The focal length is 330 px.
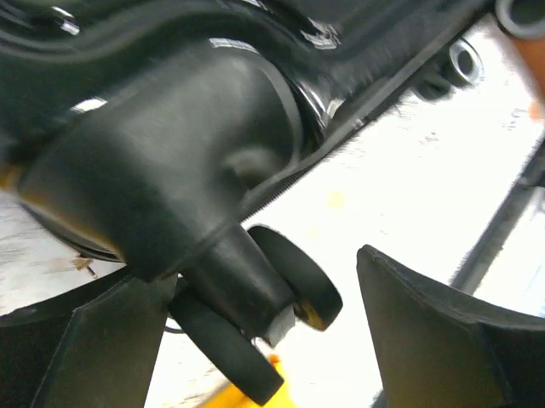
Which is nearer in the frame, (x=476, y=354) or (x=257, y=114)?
(x=476, y=354)

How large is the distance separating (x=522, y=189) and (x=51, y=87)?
21.33 inches

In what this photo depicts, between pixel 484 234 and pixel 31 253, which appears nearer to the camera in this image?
pixel 31 253

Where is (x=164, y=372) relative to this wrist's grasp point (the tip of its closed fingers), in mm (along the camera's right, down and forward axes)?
(-91, 124, 135)

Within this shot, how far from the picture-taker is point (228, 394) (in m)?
0.286

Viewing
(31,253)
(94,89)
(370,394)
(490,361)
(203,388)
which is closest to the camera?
(490,361)

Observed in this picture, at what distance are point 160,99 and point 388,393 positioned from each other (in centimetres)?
11.6

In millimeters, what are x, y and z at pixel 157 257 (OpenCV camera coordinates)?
(-32, 13, 90)

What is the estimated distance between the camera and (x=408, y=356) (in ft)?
0.306

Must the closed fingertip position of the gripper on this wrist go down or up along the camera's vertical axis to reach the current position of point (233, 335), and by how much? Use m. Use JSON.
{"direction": "down", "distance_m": 0.024}

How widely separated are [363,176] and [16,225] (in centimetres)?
32.0

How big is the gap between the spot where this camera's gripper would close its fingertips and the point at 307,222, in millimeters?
191

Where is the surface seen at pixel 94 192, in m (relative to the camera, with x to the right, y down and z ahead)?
(-0.047, -0.004, 0.085)

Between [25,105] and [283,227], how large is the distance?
0.262 meters

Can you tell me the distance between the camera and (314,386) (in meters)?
0.331

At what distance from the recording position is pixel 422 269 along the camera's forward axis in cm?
38.2

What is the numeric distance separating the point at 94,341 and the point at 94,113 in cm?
5.6

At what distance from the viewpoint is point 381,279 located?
0.116 m

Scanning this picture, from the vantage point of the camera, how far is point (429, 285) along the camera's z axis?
0.095m

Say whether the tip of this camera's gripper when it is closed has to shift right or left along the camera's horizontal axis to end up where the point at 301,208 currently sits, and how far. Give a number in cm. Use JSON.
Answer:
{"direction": "right", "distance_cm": 3.0}

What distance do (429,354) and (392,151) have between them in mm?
326

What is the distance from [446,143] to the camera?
40.3 centimetres

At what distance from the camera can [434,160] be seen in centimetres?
39.5

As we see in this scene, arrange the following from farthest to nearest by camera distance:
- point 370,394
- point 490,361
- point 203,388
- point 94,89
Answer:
1. point 370,394
2. point 203,388
3. point 94,89
4. point 490,361

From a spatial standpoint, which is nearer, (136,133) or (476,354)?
(476,354)

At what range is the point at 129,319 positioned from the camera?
98 millimetres

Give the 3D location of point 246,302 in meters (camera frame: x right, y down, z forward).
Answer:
(-0.009, 0.030, 0.106)
